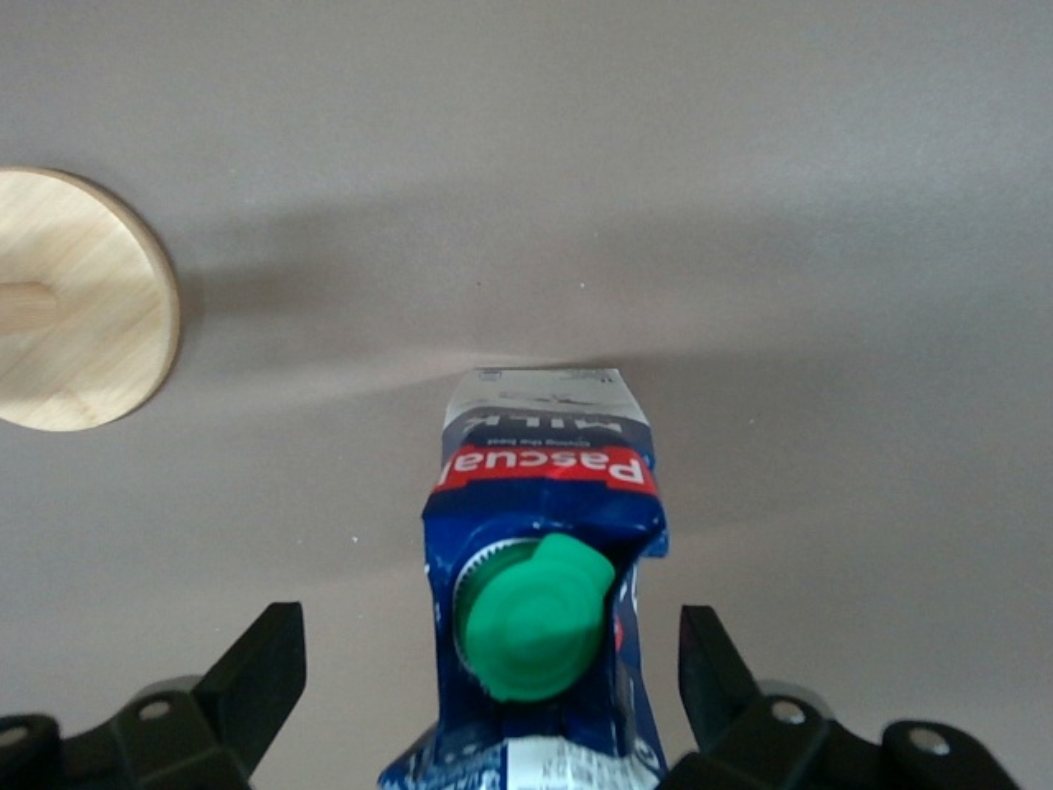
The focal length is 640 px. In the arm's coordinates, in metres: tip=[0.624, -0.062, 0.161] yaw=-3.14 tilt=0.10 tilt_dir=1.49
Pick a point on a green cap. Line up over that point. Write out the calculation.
Green cap: at (532, 613)
Where the gripper would land: (491, 643)
Offset right in the image ≈ 0.011 m
Offset up in the image ≈ 0.022 m
Image right, in the arm's axes = (cos(yaw), sin(yaw)) = (cos(-3.14), sin(-3.14)) = (-1.000, -0.002)
Image up, in the arm's axes = (-sin(yaw), cos(yaw)) = (0.002, -1.000)
Move = offset right × image right + offset up × image up = 0.011 × (-1.000, -0.002) + 0.022 × (0.002, -1.000) = (-0.011, -0.022) m
New position = tip + move = (0.624, -0.062) + (-0.011, -0.022) = (0.613, -0.084) m
Distance to move = √((-0.011)² + (-0.022)²) = 0.025 m
Lined up before the move (within 0.02 m)? 0.025 ≥ 0.02, so no
